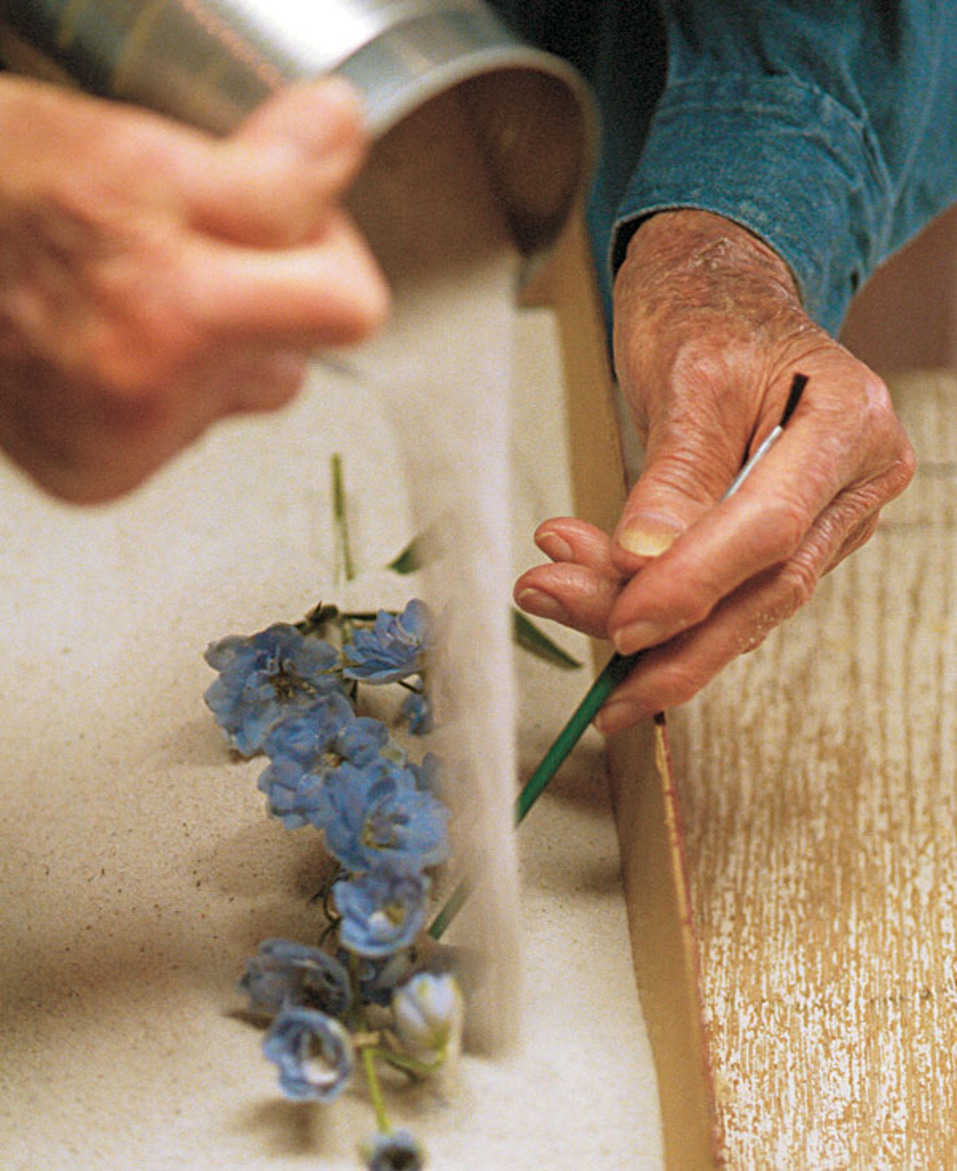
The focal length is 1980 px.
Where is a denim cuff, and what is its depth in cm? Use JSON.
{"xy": [771, 177], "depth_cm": 68.2}
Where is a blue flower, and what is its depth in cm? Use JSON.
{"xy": [267, 682], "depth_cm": 59.4}
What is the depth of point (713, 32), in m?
0.709
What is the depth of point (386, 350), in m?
0.510
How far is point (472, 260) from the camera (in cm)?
53.0
